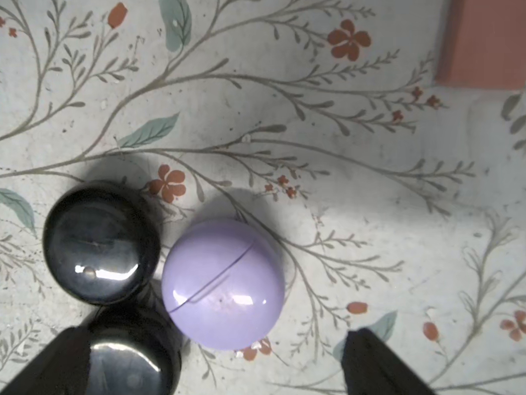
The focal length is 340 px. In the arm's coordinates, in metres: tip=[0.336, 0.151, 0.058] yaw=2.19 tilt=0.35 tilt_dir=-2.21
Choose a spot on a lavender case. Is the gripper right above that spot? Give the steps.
Lavender case: pixel (223, 283)
Going straight down, the gripper lands at: (231, 288)
Gap right in the picture ≈ -0.002 m
Gap up in the picture ≈ 0.002 m
Picture right, in the arm's axes = (cos(yaw), sin(yaw)) = (cos(2.19), sin(2.19)) = (-0.580, 0.814)
Picture up, in the arm's axes = (-sin(yaw), cos(yaw)) = (-0.814, -0.580)
Move = gap right × picture right + gap up × picture up = -0.002 × (-0.580, 0.814) + 0.002 × (-0.814, -0.580) = (0.000, -0.003) m
Goal = tip + move = (0.336, 0.151) + (0.000, -0.003) = (0.336, 0.148) m
Length of the move = √(0.000² + (-0.003)²) = 0.003 m
Lined up (within 0.02 m)? 0.003 < 0.02, so yes
